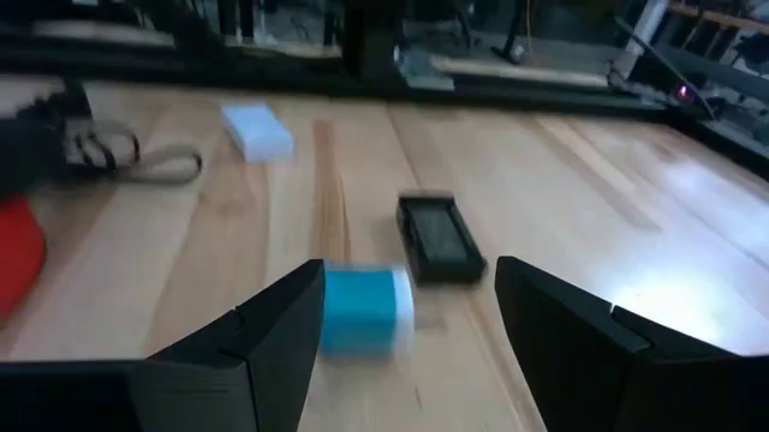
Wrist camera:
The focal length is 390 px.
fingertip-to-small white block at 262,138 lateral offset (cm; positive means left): 9.3
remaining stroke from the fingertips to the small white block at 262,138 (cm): 16.9
